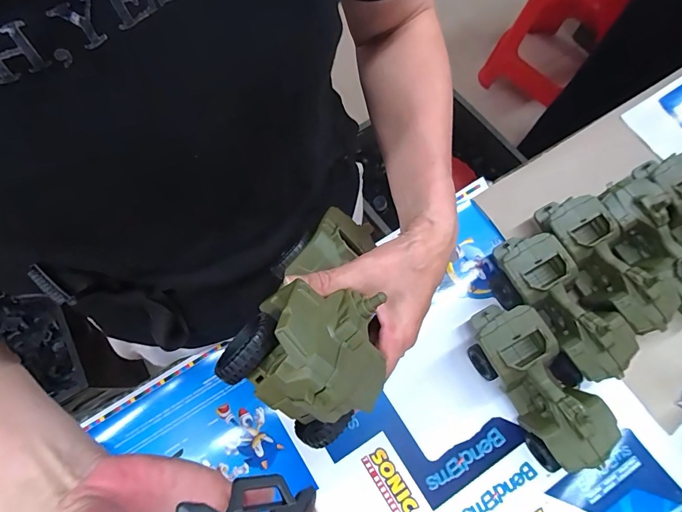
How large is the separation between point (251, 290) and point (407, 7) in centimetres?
26.5

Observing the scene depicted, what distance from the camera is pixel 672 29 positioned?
2.597ft

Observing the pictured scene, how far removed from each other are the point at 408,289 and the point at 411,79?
0.568ft

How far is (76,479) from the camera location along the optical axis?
0.205 metres

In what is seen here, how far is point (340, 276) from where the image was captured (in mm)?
252

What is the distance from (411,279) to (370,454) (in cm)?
29.2

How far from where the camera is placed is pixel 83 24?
13.7 cm

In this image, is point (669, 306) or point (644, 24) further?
point (644, 24)

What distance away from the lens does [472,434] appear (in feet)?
1.521

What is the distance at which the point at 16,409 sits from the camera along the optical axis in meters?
0.228

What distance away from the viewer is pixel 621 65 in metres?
0.934

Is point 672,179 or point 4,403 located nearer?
point 4,403

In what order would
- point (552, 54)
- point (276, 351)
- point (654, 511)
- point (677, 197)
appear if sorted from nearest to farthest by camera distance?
point (276, 351) < point (654, 511) < point (677, 197) < point (552, 54)

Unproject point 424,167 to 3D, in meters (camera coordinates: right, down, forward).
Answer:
(0.063, -0.066, 0.299)

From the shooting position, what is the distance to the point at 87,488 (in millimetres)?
199

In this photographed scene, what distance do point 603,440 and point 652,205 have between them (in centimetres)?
28.7

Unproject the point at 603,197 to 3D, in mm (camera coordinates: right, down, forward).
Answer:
(339, -74, 513)

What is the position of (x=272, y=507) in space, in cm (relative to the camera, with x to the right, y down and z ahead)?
(-3.2, 12.0, 17.9)

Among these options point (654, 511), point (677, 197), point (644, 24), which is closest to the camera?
point (654, 511)

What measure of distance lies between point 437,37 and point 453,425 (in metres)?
0.415

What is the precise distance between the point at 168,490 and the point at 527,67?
1561mm

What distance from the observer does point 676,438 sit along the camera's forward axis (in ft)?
1.520

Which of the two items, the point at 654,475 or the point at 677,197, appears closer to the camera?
the point at 654,475
